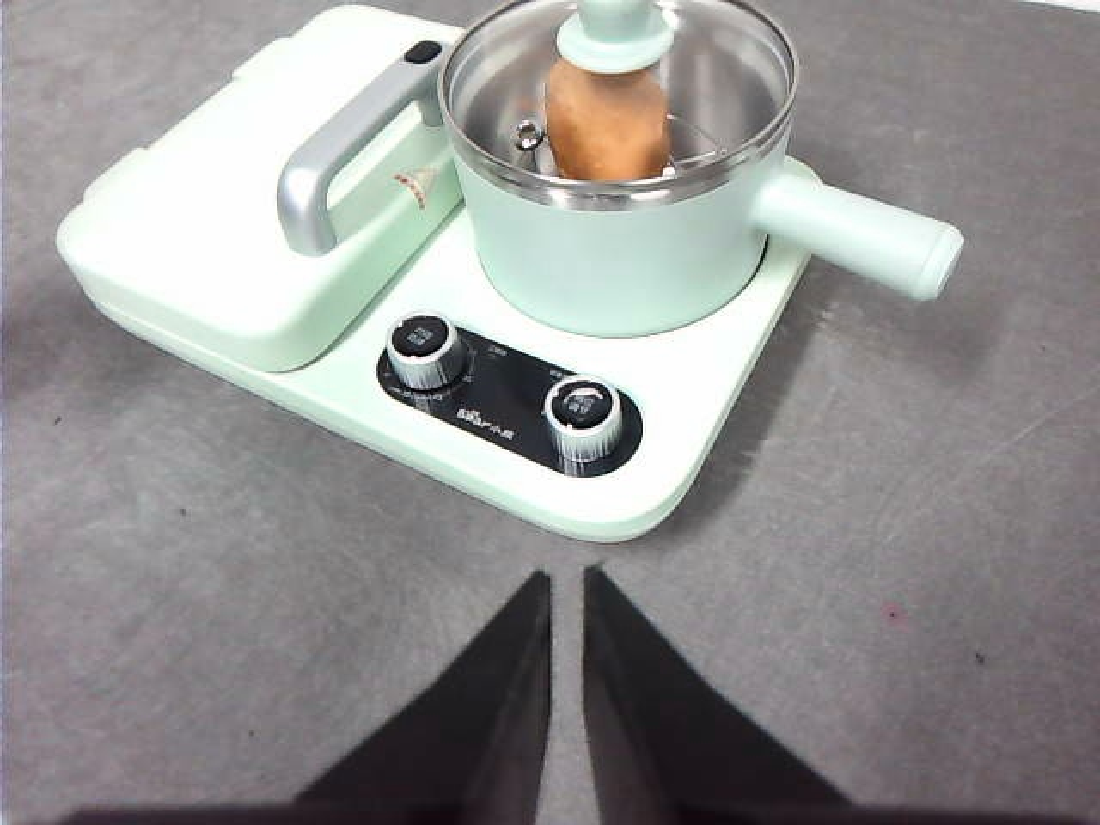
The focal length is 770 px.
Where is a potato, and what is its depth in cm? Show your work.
Pixel: (605, 122)
Endpoints: (547, 121), (666, 121)
Size in the image = 666 - 547 = 119 px
Physical size ≈ 5.4 cm
Distance from the camera = focal length × physical size / size in the image = 770 × 5.4 / 119 = 34.9 cm
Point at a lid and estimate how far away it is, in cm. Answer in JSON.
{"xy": [621, 79], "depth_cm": 33.2}
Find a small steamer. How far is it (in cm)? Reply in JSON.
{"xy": [621, 243], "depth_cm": 32.4}
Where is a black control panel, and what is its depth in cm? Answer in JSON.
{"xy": [514, 397], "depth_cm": 35.6}
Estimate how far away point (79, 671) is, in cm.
35.8
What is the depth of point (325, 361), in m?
0.38
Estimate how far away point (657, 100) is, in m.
0.34
